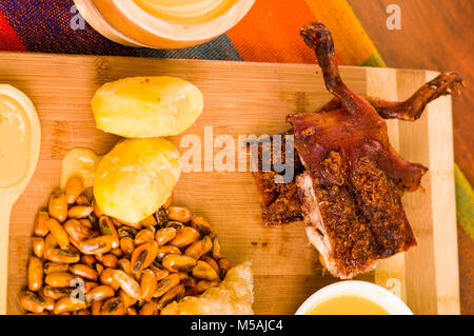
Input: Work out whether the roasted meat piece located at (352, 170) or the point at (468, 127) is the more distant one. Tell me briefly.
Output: The point at (468, 127), it's more distant.
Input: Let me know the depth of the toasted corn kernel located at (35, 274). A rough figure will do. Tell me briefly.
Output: 45cm or so.
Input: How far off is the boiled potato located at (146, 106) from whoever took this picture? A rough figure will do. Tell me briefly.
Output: Approximately 43cm.
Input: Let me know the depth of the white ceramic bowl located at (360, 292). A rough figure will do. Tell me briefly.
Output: About 48cm from the camera.
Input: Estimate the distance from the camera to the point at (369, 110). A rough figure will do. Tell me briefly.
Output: 46cm.
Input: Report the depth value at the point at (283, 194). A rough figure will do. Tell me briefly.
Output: Roughly 48cm.
